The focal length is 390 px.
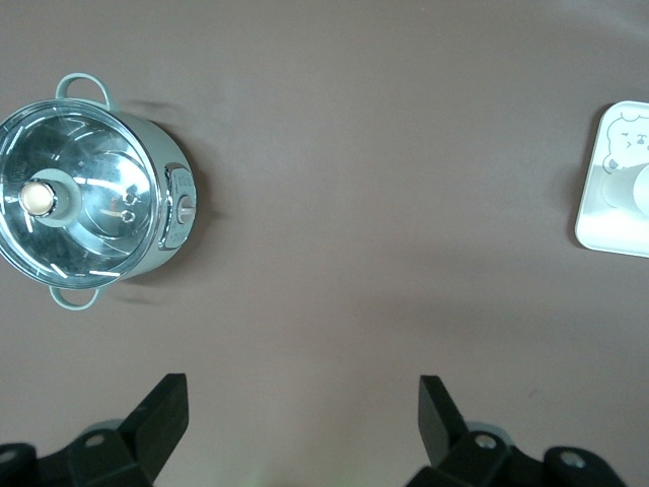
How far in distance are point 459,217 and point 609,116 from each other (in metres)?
0.26

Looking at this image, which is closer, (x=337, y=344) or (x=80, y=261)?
(x=80, y=261)

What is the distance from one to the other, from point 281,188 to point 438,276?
0.29 metres

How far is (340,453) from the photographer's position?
67.9 cm

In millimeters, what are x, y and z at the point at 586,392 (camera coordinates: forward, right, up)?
(642, 427, -238)

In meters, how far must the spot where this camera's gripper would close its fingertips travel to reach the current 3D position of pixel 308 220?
0.47

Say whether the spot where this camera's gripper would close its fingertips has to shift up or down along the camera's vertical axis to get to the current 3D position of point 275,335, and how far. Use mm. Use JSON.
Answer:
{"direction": "down", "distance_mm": 83}

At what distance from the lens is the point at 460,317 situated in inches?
25.01

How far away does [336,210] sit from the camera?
62.1cm

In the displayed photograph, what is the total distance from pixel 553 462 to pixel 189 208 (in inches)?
21.06

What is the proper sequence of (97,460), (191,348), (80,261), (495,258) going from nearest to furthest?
(97,460) < (80,261) < (495,258) < (191,348)

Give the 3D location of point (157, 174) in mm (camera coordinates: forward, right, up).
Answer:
(497, -216, 94)

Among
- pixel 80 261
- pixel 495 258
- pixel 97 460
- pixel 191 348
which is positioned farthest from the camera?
pixel 191 348

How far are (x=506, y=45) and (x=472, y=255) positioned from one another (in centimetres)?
31.6

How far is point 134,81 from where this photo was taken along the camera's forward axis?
1.991 ft

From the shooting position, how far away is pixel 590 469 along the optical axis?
0.301ft

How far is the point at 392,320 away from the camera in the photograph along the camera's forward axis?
0.64 meters

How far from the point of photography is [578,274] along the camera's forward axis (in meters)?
0.62

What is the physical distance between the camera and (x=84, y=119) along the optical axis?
500 millimetres

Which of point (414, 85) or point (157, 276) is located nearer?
point (414, 85)

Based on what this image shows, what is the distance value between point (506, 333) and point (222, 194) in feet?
1.67

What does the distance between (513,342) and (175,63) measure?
2.274ft

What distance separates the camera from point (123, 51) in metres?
0.60

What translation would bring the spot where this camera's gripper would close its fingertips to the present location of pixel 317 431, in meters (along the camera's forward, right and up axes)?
(0.511, -0.007, -0.255)

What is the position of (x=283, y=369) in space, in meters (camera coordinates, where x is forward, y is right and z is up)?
(0.663, -0.075, -0.206)

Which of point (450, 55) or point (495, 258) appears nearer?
point (450, 55)

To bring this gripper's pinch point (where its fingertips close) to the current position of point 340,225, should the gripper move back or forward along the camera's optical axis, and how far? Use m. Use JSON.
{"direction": "forward", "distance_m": 0.460}
